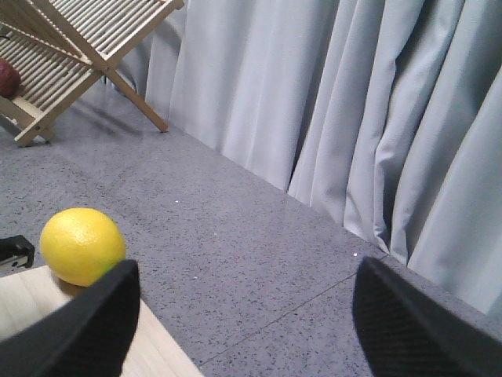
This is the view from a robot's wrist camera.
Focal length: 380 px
For alignment with the yellow lemon at <82, 246>, the direction of travel is left.
The remaining forward travel before the fingers are even with the yellow lemon at <82, 246> is 0.190 metres.
